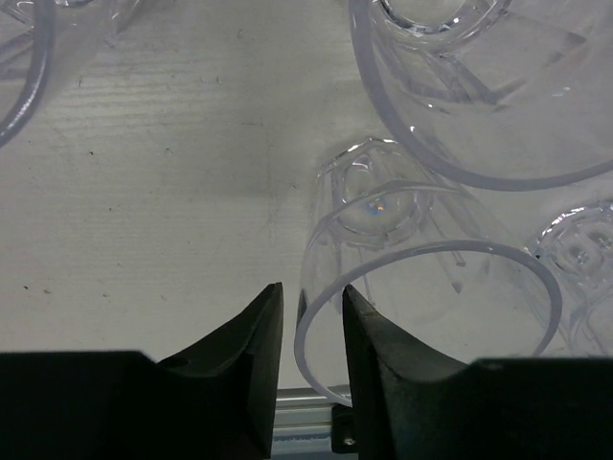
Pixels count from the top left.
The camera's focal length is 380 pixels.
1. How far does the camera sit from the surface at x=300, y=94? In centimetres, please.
The depth is 15.7 cm.
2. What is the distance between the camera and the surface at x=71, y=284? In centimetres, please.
The camera is 21.3 cm from the surface at x=71, y=284.
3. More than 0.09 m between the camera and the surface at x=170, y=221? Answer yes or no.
Yes.
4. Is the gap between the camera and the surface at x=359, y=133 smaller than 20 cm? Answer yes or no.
Yes.
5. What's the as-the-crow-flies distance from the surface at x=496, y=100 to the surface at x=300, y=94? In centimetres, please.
Best guess: 8.6 cm.
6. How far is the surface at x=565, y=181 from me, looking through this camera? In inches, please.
Maybe 7.5 in.
